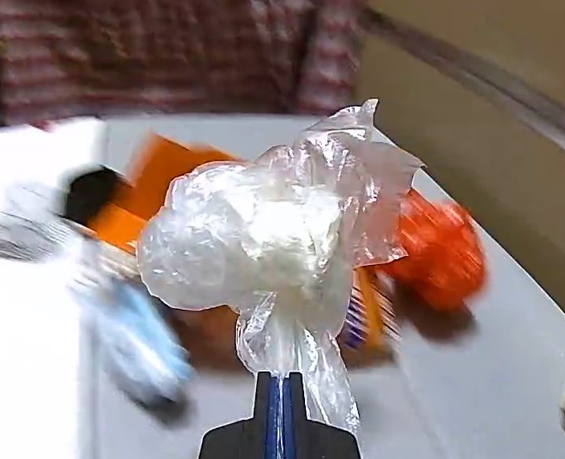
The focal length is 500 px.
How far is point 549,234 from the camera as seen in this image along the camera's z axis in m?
0.465

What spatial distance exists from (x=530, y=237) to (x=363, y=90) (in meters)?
0.390

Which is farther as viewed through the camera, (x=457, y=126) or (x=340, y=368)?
(x=457, y=126)

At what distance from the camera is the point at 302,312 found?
0.139 meters

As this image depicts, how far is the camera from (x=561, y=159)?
1.451 ft

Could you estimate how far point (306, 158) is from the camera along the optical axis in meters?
0.164

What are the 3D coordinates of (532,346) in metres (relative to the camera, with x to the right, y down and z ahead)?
(0.198, 0.089, 0.347)

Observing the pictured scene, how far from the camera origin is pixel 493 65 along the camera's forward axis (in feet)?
1.685

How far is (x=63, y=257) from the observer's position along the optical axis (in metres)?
0.341

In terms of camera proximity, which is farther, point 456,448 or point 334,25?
point 334,25

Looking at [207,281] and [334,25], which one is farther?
[334,25]

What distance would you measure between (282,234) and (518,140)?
0.451 meters

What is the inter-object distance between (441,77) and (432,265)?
0.372 meters

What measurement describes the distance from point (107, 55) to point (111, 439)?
0.919 metres

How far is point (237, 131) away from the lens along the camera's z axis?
1.887ft

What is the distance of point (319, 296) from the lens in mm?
138

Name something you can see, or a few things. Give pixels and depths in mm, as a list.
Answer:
- grey table (481, 406): 291 mm

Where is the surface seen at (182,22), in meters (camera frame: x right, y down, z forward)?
(-0.197, -0.414, 0.910)
